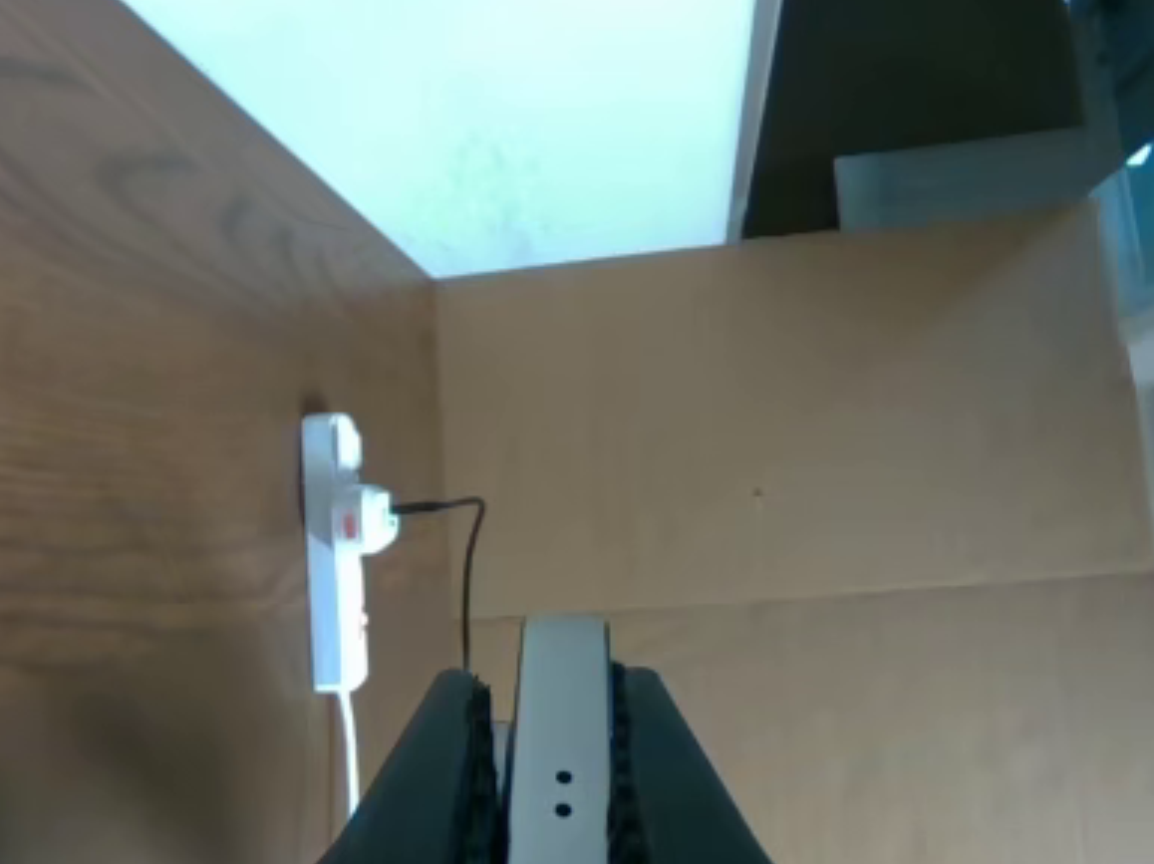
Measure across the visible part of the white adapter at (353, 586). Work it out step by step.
Actual size ≈ 20.4 cm
Edge pixels: (344, 415), (359, 684)
Apparent size = √((359 − 344)² + (684 − 415)²) = 269 px
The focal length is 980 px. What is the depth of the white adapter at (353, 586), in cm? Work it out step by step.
Distance from the camera = focal length × actual size / apparent size = 980 × 20.4 / 269 = 74.3 cm
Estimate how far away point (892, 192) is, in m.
1.101
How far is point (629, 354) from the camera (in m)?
1.128
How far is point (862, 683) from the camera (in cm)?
103.0
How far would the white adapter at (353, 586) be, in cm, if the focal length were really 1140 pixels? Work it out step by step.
Distance from the camera = focal length × actual size / apparent size = 1140 × 20.4 / 269 = 86.5 cm
